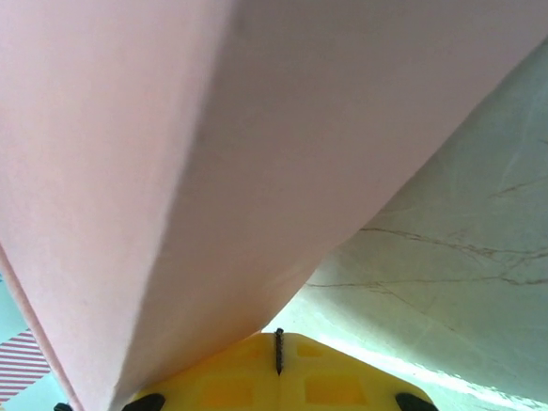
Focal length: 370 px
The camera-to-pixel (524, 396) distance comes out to 7.4 cm.
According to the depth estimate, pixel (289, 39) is 3.3 cm from the camera.
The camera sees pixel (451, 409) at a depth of 8.8 cm.
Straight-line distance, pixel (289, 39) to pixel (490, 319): 6.9 cm.
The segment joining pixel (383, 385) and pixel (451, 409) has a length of 3.8 cm.
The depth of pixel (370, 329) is 9.5 cm.
